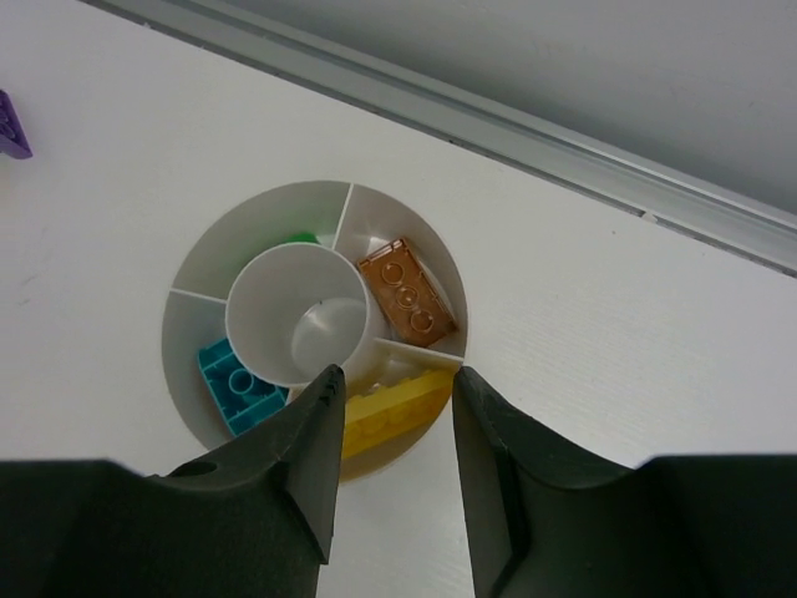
**Were the round white dish at [172, 343] exchanged with an item placed at the very middle of the picture, in which direction, left or right, would the item be carried?**
left

**Is `depth(the yellow lego at [399, 406]) - depth(the metal rail at [498, 125])` positive or negative?**
negative

**Suppose scene points in front of the lens get negative z values. Which object's z is the minimum of the two, the metal rail at [498, 125] or the yellow lego at [399, 406]?**
the metal rail

**Would the round white dish at [172, 343] sit on the left once the photo is rotated through 180 degrees?**
no

